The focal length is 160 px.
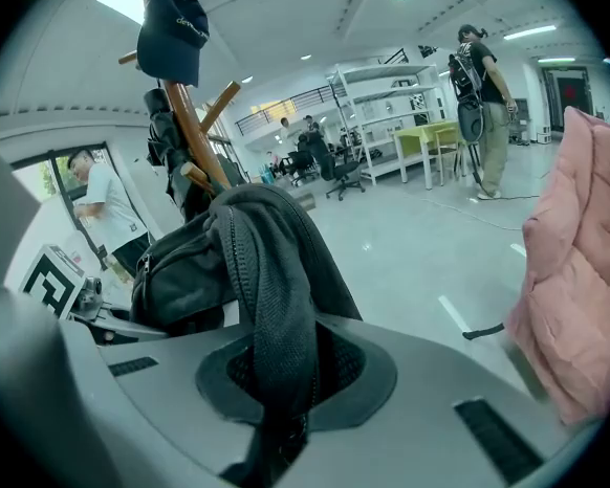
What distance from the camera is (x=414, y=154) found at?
214.1cm

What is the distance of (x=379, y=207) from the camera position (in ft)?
5.76

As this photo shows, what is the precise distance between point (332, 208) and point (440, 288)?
1701mm

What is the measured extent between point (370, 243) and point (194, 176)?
1.37 meters

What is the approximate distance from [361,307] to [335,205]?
167.6 cm

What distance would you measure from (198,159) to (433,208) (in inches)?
73.81

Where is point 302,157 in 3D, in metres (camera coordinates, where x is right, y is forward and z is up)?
(-0.051, 3.065, 1.822)

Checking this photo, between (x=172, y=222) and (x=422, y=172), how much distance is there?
3978 mm

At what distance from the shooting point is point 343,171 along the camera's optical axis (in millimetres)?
2262

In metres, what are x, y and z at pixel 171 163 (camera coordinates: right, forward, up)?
(-0.212, 0.187, 0.126)

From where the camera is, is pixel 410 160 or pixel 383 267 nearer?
pixel 383 267

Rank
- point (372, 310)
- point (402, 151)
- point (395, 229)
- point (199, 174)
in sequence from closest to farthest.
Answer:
point (199, 174)
point (372, 310)
point (395, 229)
point (402, 151)

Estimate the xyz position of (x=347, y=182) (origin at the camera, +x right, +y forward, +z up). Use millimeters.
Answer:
(752, 2626, 1078)

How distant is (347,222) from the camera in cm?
175.4

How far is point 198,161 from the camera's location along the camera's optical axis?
0.655ft

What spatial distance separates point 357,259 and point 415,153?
6.956ft

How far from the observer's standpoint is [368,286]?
0.99 m

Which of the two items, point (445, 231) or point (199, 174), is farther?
point (445, 231)

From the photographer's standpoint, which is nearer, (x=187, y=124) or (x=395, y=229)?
(x=187, y=124)

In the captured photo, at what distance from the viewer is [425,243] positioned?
3.504ft

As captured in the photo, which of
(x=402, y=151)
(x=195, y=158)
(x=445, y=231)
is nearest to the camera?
(x=195, y=158)

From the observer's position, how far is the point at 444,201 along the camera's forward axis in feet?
4.39

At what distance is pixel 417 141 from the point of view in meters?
1.80
